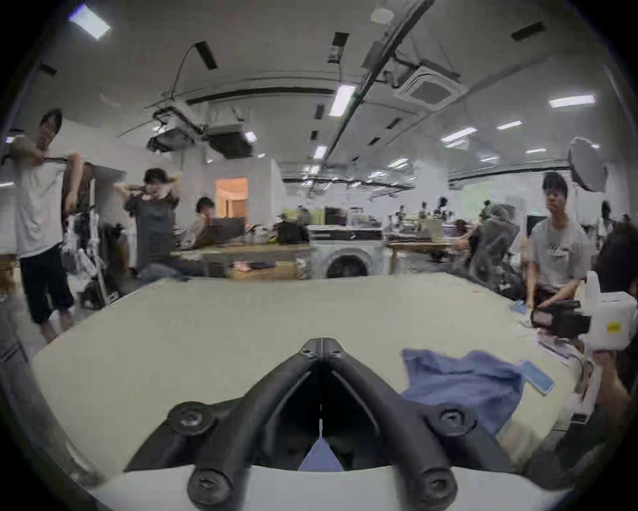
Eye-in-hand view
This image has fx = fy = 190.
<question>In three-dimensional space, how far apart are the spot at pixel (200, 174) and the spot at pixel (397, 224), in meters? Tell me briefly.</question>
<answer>Straight line: 7.02 meters.</answer>
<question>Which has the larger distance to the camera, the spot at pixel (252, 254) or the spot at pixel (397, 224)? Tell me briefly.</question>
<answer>The spot at pixel (397, 224).</answer>
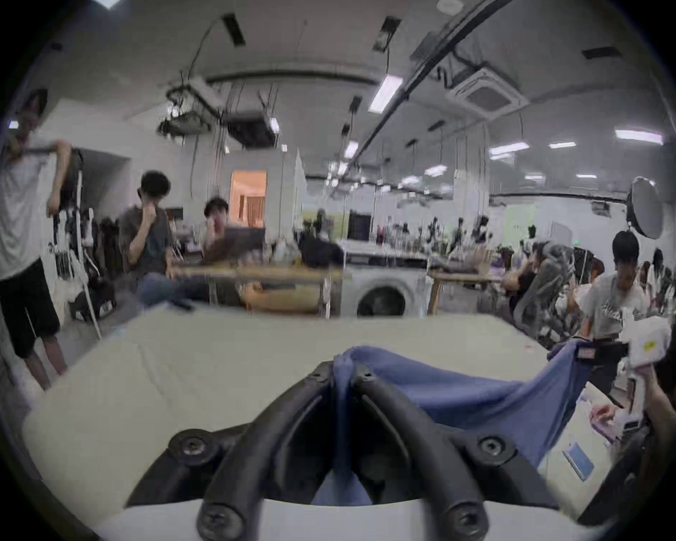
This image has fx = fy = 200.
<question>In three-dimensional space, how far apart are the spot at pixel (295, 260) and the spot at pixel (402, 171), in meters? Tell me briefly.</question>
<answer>Straight line: 8.44 meters.</answer>
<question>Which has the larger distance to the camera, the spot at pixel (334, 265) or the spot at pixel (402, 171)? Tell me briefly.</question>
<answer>The spot at pixel (402, 171).</answer>
